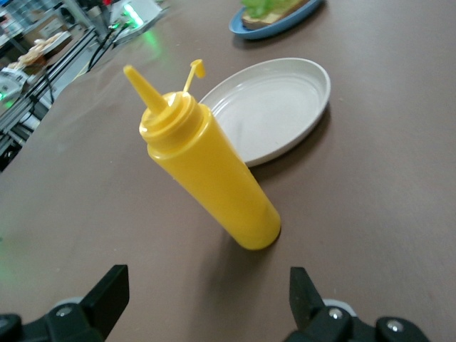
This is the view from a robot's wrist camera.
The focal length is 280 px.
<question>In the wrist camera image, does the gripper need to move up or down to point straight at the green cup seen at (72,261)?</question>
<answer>Green cup not found</answer>
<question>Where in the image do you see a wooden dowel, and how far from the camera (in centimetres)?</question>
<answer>Not in frame</answer>
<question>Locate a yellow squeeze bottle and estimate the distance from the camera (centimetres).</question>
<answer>(206,174), 17 cm</answer>
